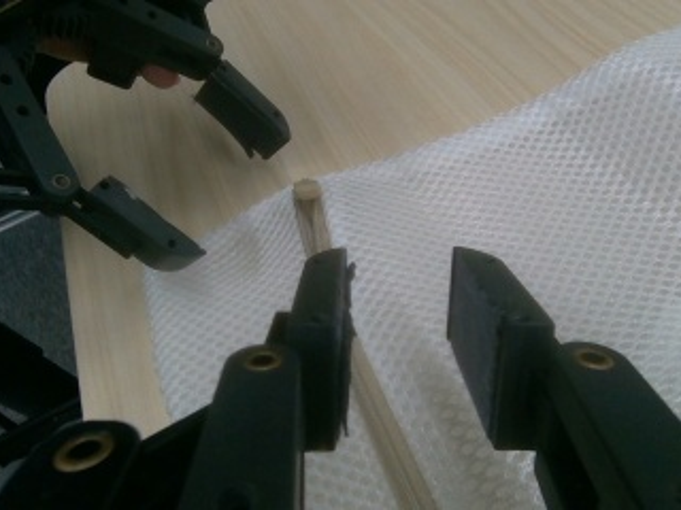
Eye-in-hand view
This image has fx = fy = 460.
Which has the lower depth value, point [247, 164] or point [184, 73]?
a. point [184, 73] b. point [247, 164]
a
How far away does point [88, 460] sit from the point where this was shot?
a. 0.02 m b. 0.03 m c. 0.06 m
c
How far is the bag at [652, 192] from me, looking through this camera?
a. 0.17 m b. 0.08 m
a
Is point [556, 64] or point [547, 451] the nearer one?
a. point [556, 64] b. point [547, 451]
b
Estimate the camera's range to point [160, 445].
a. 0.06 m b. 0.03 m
a
